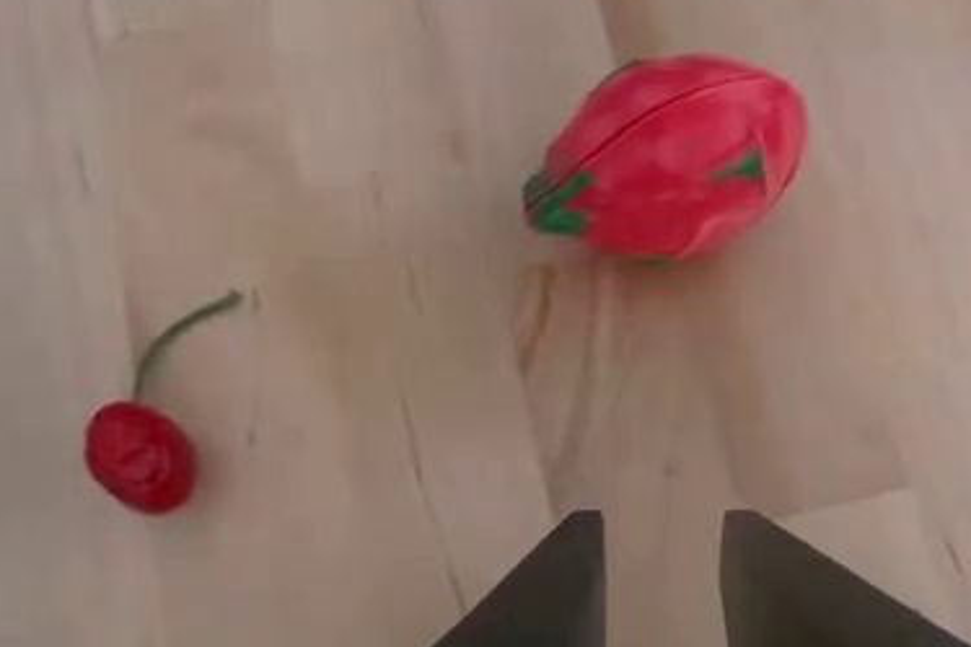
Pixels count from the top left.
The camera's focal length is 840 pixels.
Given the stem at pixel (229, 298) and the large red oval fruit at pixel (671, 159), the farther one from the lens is the stem.
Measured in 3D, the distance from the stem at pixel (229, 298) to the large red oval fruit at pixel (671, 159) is 11.7 cm.
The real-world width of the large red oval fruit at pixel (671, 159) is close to 5.4 cm.
